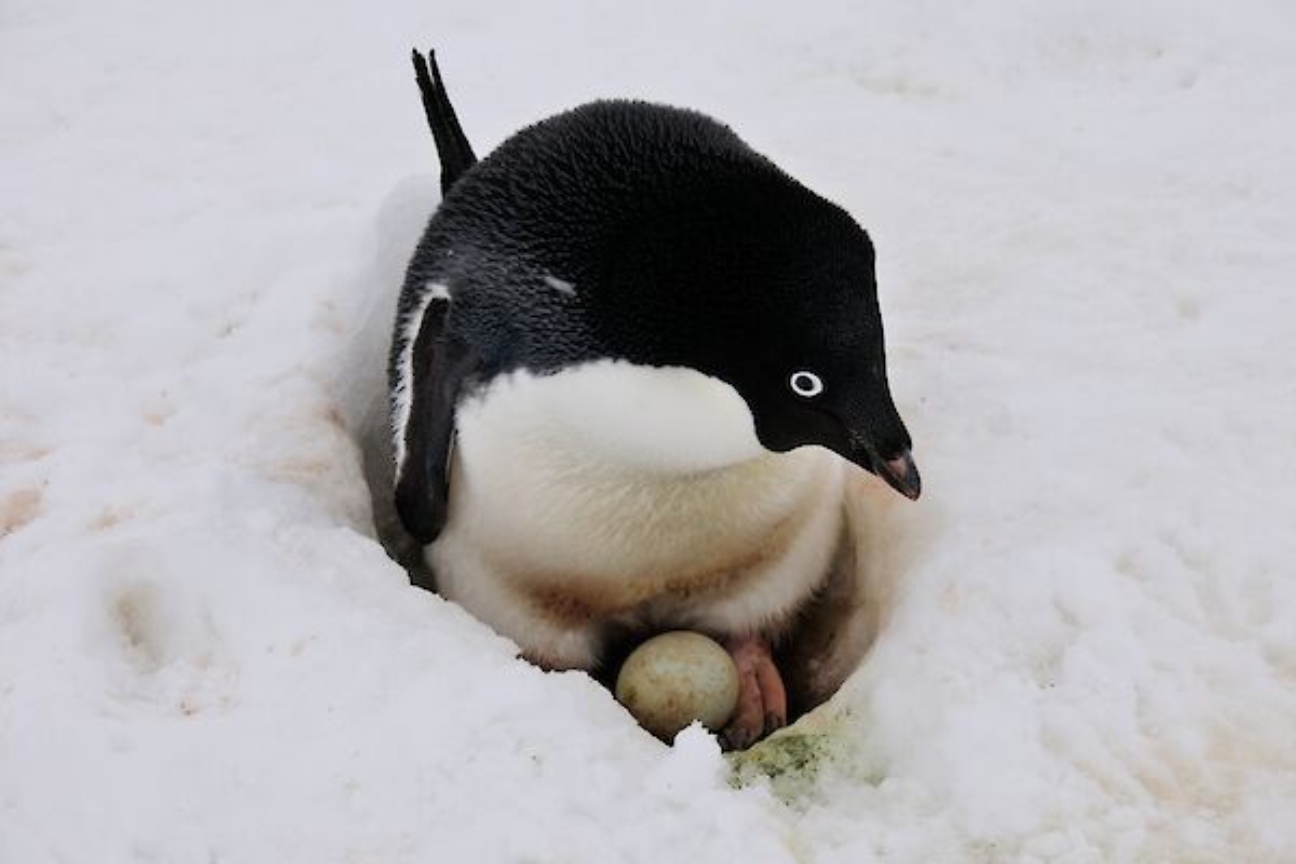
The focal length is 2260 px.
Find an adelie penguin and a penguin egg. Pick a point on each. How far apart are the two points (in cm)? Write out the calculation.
Adelie penguin: at (638, 389), depth ≈ 107.9 cm
Penguin egg: at (679, 683), depth ≈ 114.7 cm
Gap in the image plane ≈ 14.9 cm
Depth gap = 114.7 - 107.9 = 6.8 cm
Straight-line distance = √(gap in the image plane² + depth gap²) = √(14.9² + 6.8²) = 16.4 cm
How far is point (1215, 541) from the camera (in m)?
1.061
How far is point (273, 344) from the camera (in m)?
1.242
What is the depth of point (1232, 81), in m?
1.514
